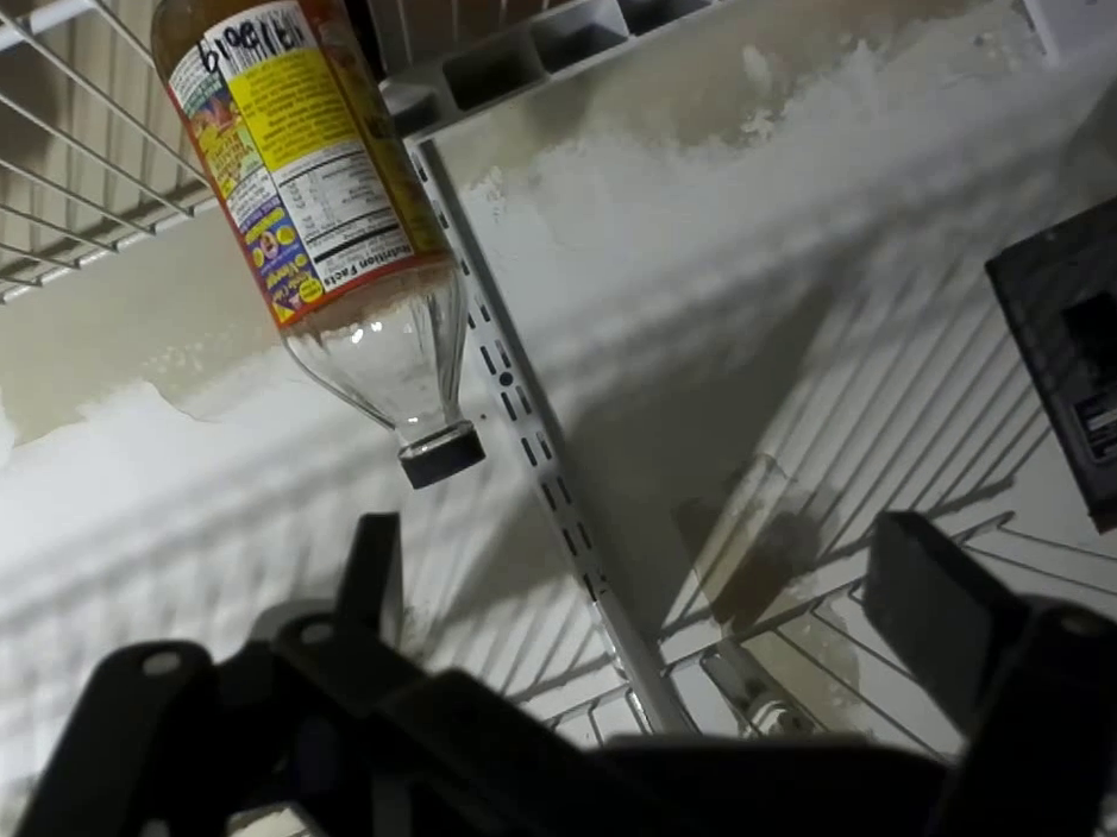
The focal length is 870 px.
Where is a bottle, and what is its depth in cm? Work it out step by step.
Pixel: (317, 168)
Endpoints: (249, 264), (418, 185)
Span in pixels = sqrt((418 - 249)^2 + (264 - 185)^2) = 187 px
Real span ≈ 6.3 cm
Depth = focal length * real span / span in pixels = 870 * 6.3 / 187 = 29.3 cm
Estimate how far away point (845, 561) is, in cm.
55.9
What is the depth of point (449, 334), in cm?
31.3
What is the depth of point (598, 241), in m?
0.553
